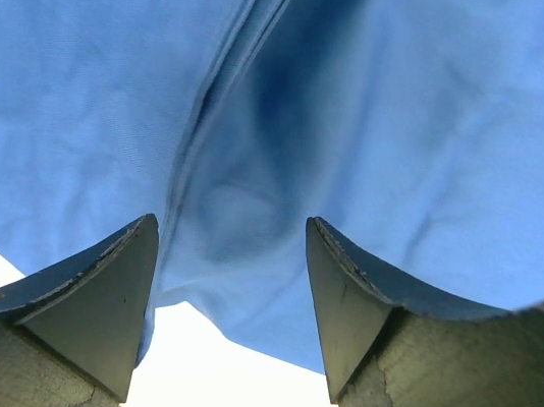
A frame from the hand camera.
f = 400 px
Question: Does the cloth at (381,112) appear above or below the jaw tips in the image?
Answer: Above.

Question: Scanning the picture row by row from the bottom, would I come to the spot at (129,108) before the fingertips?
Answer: No.

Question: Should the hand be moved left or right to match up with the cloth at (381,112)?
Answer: Right.

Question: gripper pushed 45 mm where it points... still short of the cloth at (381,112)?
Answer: Yes.

